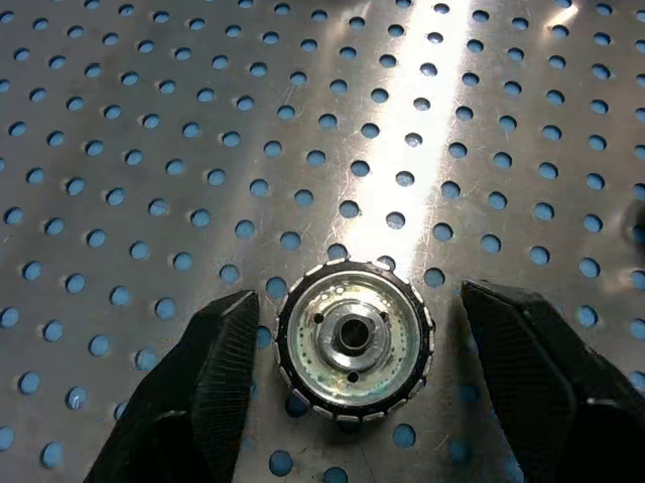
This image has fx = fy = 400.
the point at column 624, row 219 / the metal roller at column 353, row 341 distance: 100 millimeters.
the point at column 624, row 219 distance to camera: 126 millimeters.
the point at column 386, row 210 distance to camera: 127 millimeters.
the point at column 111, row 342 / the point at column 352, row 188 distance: 86 millimeters.
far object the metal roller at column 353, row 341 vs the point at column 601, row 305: The point at column 601, row 305.
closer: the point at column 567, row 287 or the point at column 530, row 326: The point at column 530, row 326.
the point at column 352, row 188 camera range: 130 millimeters.
